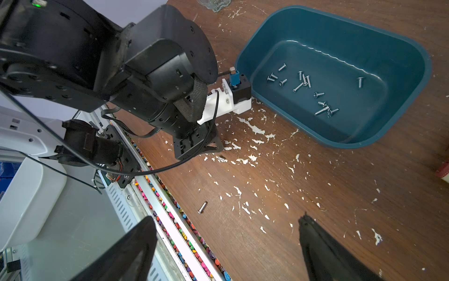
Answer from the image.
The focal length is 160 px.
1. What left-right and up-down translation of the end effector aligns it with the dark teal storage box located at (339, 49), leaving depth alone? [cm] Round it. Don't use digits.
twenty centimetres to the right and nine centimetres up
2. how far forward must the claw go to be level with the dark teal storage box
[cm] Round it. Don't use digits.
twenty-five centimetres
